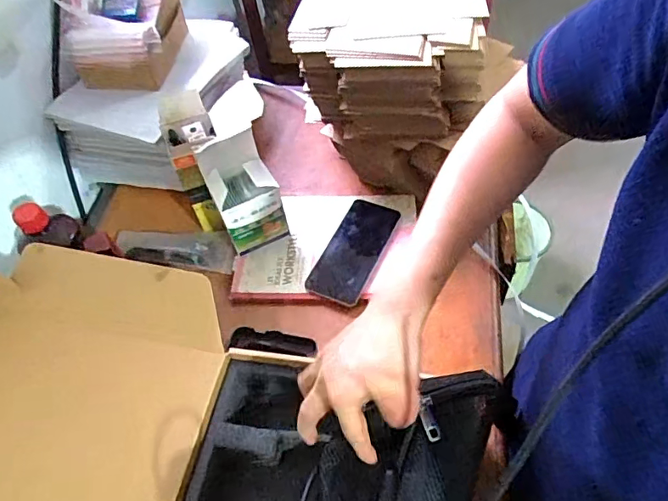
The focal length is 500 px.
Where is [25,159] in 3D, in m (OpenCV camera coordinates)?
(-0.421, -0.125, 0.707)

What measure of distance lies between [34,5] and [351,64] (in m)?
0.448

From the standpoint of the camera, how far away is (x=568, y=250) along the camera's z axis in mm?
1691

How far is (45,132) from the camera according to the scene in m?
0.739

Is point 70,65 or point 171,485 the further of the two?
point 70,65

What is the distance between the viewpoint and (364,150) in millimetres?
698

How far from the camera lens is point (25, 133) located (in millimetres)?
708

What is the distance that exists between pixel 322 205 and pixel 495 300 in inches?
11.68

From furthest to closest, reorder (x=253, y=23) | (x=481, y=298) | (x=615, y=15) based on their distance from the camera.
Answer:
(x=253, y=23), (x=481, y=298), (x=615, y=15)

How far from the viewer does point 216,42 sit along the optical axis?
2.676 ft

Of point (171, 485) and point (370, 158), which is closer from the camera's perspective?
point (171, 485)

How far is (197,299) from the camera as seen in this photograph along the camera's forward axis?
54.1cm

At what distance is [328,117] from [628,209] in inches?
18.33

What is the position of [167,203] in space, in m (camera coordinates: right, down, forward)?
(-0.253, -0.072, 0.783)

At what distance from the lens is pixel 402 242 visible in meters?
0.694

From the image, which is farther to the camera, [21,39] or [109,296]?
[21,39]

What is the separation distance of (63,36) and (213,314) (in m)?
0.488

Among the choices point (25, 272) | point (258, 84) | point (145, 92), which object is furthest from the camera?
point (258, 84)

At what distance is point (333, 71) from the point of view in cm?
63.0

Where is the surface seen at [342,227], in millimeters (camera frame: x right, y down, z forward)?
(13, -33, 717)

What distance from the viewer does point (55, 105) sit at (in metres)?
0.732

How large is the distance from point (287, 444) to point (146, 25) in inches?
22.38

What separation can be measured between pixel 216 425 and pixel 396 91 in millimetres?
435
